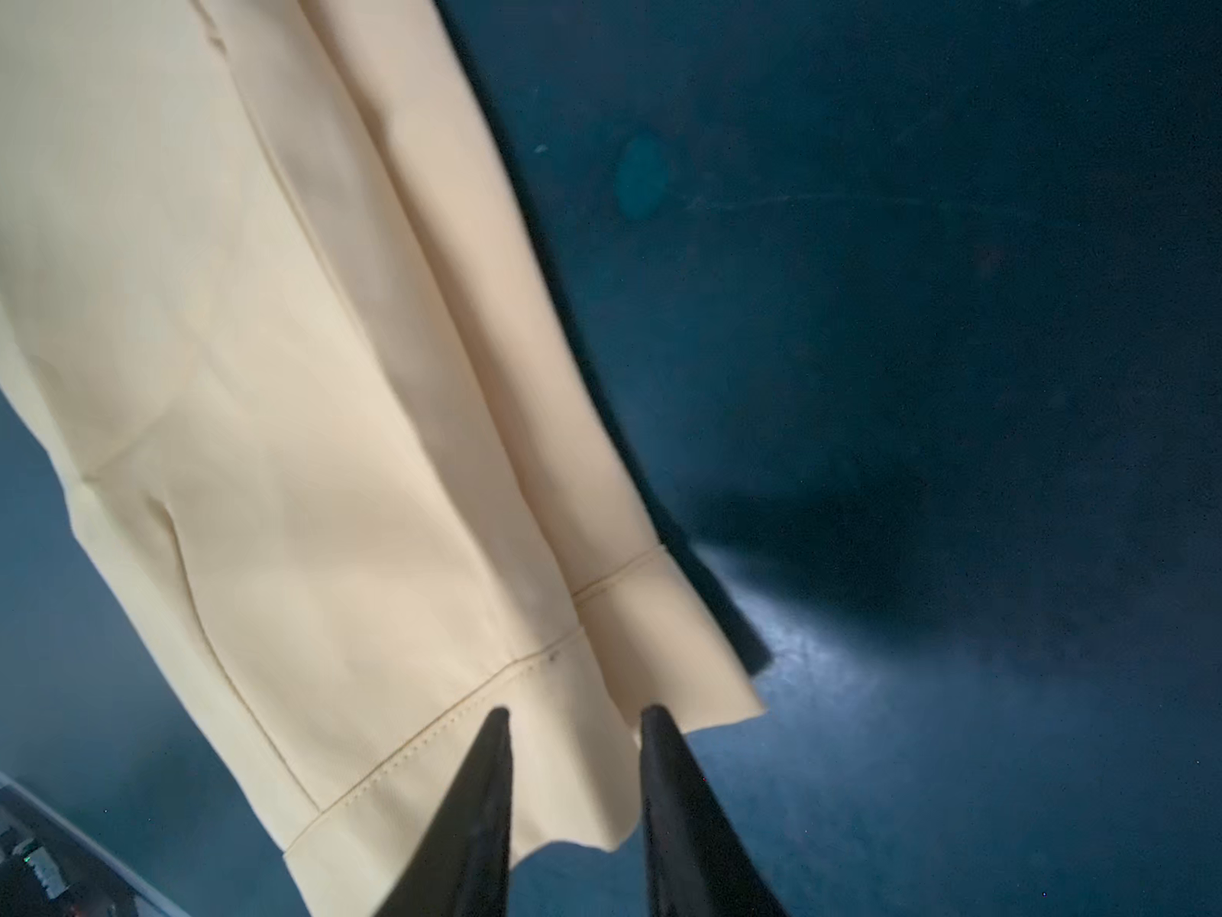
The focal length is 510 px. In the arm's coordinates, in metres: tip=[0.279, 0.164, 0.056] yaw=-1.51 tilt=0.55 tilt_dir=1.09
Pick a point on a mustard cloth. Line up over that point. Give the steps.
Mustard cloth: at (198, 202)
Spot straight below the gripper: (626, 647)
Gap right in the image ≈ -0.116 m
Gap up in the image ≈ 0.101 m
Image right, in the arm's axes = (cos(yaw), sin(yaw)) = (cos(-1.51), sin(-1.51)) = (0.061, -0.998)
Image up, in the arm's axes = (-sin(yaw), cos(yaw)) = (0.998, 0.061)
Move = gap right × image right + gap up × image up = -0.116 × (0.061, -0.998) + 0.101 × (0.998, 0.061) = (0.094, 0.122) m
New position = tip + move = (0.279, 0.164) + (0.094, 0.122) = (0.373, 0.286) m
Distance to move = √(0.094² + 0.122²) = 0.154 m
Lined up already (within 0.02 m)? 0.154 ≥ 0.02, so no
